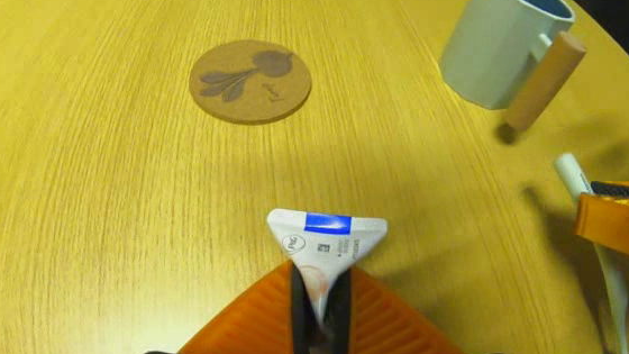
Tell me the distance from the camera to the white toothpaste tube at (326, 239). Answer in metres. 0.137
Is the round brown cork coaster at (252, 74) small enough across to fit a 0.05 meters opening? (yes/no) No.
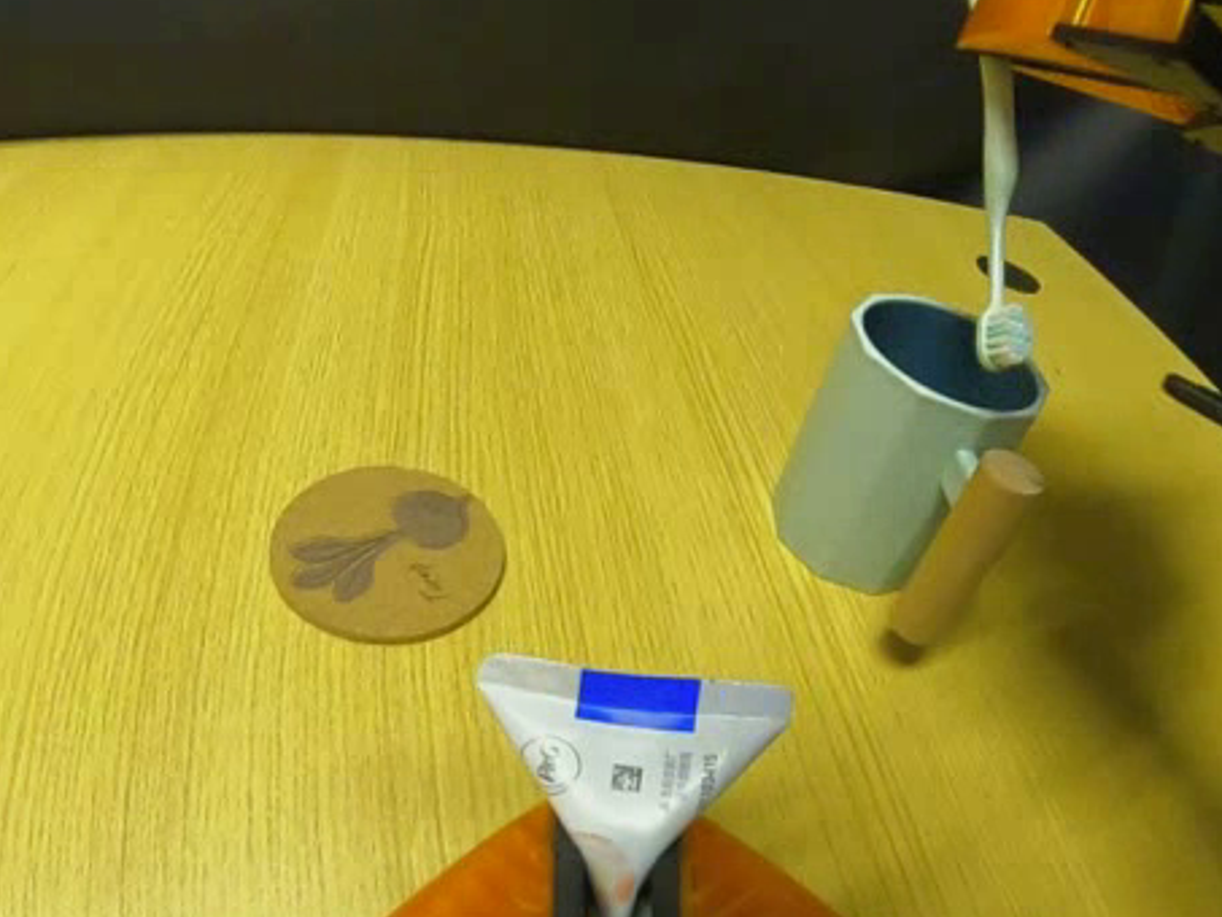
Tell me the distance from the camera to the toothpaste at (640, 745). Answer in metres. 0.129
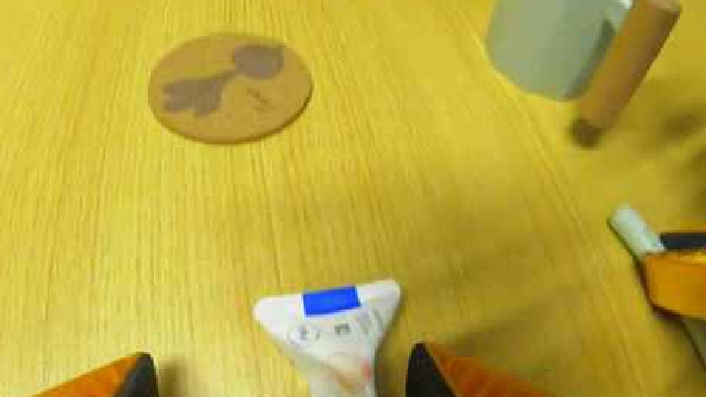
Tell me the distance from the camera to the round brown cork coaster at (232, 79). Answer in metres. 0.237
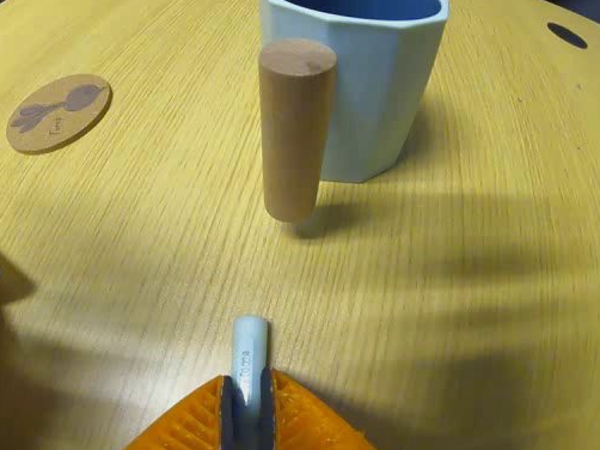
Tell me the distance from the camera to the cup at (347, 5). Answer in metres. 0.162
